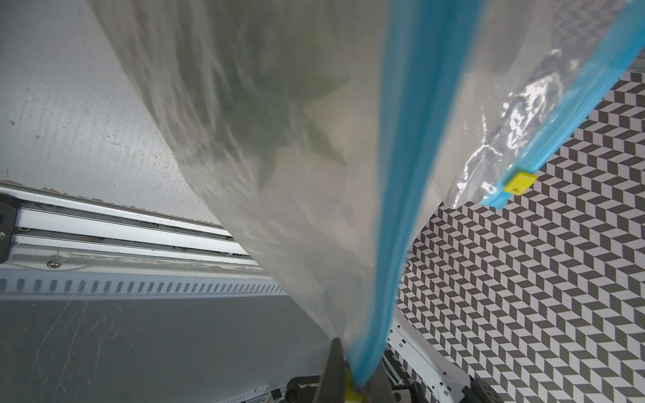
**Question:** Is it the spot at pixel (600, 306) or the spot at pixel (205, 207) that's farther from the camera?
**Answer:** The spot at pixel (600, 306).

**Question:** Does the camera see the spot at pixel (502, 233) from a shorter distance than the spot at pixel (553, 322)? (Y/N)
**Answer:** N.

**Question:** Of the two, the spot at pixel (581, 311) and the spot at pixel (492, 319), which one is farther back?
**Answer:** The spot at pixel (492, 319).

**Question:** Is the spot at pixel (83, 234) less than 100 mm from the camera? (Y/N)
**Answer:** N.

